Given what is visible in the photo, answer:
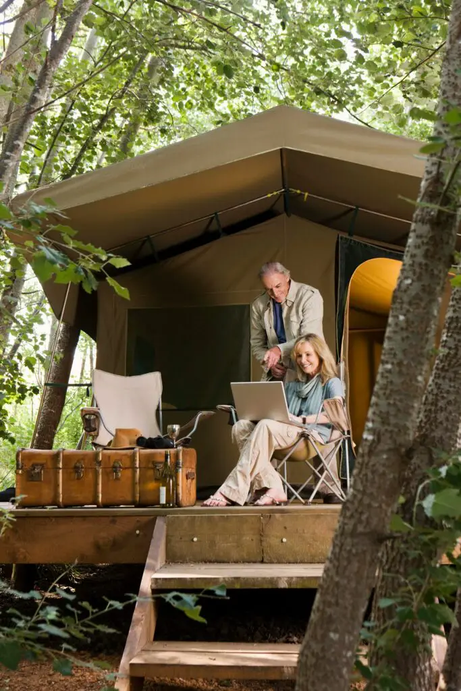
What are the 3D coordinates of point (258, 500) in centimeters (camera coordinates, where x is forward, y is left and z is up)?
(344, -14, -76)

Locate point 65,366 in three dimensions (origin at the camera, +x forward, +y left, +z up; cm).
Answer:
(538, 126, -16)

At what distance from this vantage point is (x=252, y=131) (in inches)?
152

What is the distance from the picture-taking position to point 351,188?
15.1 ft

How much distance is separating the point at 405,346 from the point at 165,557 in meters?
2.01

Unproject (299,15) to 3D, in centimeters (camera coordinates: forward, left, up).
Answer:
(686, -67, 322)

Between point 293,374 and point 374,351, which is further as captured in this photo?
point 374,351

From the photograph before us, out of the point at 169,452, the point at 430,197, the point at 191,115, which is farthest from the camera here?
the point at 191,115

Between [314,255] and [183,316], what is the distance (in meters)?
1.10

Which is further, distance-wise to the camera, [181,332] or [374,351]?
[374,351]

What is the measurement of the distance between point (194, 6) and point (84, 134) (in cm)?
215

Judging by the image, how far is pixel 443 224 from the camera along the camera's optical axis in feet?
4.73

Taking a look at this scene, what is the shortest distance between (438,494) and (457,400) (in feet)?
1.32

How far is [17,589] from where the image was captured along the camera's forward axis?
4.37m

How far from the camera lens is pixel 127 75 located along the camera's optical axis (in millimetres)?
7688

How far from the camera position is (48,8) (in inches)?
229

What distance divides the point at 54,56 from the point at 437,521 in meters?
3.71

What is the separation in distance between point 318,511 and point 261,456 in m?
0.53

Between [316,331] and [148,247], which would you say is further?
[148,247]

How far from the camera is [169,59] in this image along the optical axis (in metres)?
6.79

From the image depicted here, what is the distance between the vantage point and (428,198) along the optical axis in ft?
4.73

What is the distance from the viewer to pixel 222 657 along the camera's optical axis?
2.44 m

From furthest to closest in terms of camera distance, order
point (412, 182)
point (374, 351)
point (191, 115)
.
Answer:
1. point (191, 115)
2. point (374, 351)
3. point (412, 182)
